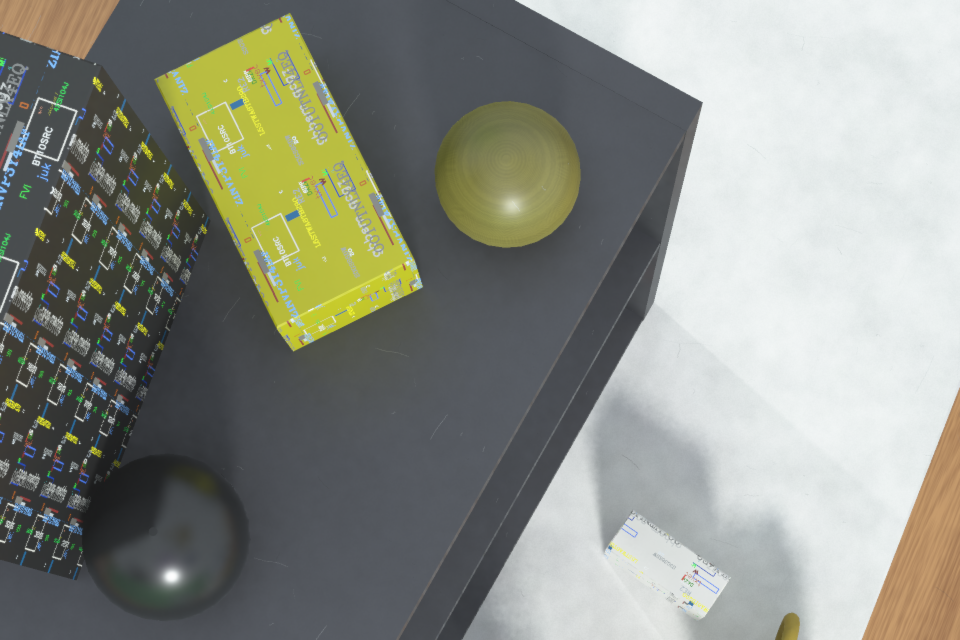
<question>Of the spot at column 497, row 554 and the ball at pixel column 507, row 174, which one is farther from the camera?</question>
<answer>the spot at column 497, row 554</answer>
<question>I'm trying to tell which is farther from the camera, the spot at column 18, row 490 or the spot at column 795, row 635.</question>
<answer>the spot at column 795, row 635</answer>
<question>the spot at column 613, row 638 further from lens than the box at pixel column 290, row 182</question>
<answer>yep</answer>
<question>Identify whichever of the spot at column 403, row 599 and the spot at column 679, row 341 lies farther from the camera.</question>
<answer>the spot at column 679, row 341</answer>
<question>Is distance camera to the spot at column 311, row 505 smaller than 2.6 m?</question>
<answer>yep</answer>
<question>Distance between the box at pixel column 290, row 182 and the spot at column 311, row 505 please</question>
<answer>0.154 m</answer>
